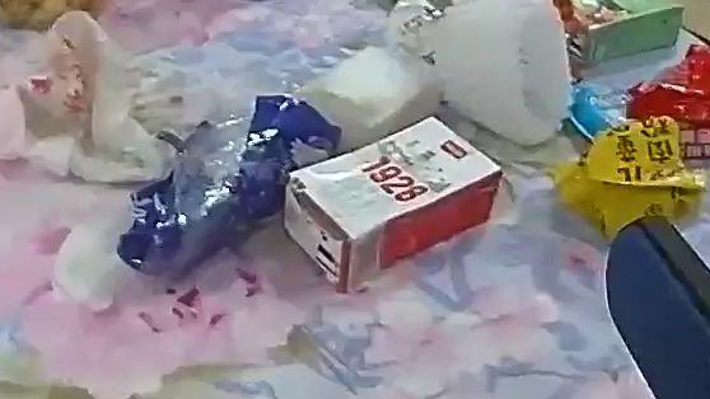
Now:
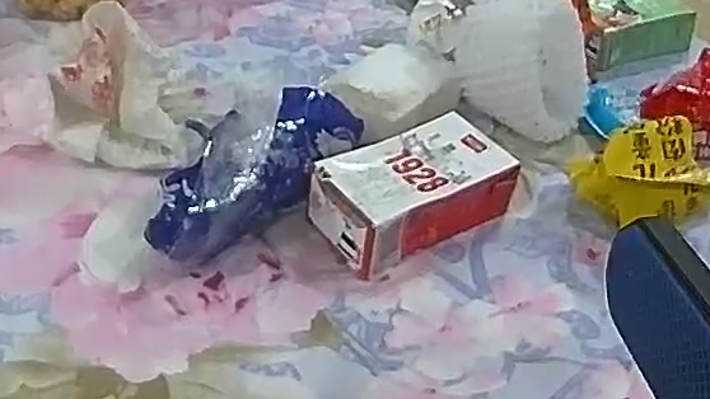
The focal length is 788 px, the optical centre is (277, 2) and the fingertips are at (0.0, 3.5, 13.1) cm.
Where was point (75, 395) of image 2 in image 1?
out of view
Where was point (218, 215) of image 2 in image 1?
[189, 230]
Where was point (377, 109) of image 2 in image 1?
[354, 116]
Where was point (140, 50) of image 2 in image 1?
[110, 61]
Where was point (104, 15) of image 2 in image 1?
[73, 27]
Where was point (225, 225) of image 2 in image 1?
[197, 240]
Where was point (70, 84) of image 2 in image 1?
[41, 97]
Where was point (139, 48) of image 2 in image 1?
[109, 59]
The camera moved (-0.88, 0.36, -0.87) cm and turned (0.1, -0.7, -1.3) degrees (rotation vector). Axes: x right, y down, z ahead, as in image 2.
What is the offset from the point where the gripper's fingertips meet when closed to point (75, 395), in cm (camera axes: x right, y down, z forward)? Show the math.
Match in image 1: out of view, so can't triangulate
Estimated depth ≈ 24.1 cm
Right of the camera ≈ -6.9 cm
Down from the camera ≈ 13.6 cm
Offset = (right, down, depth) - fingertips = (-6.9, 13.6, 24.1) - (0.0, 3.5, 13.1) = (-6.9, 10.1, 11.0) cm
Is that point where the fingertips would close? no
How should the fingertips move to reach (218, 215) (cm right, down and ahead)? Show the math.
Match in image 1: (189, 230)
Lens distortion: too large to triangulate
Estimated depth ≈ 29.8 cm
Right of the camera ≈ -2.3 cm
Down from the camera ≈ 8.3 cm
Offset = (right, down, depth) - fingertips = (-2.3, 8.3, 29.8) - (0.0, 3.5, 13.1) = (-2.3, 4.8, 16.7) cm
Is that point where the fingertips would close? no
